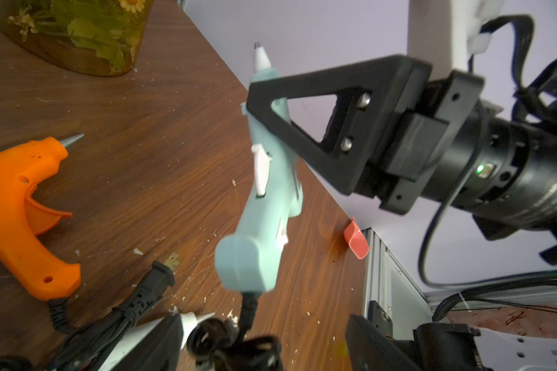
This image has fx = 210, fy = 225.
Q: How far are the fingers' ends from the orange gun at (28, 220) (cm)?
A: 18.7
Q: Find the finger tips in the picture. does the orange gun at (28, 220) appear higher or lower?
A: higher
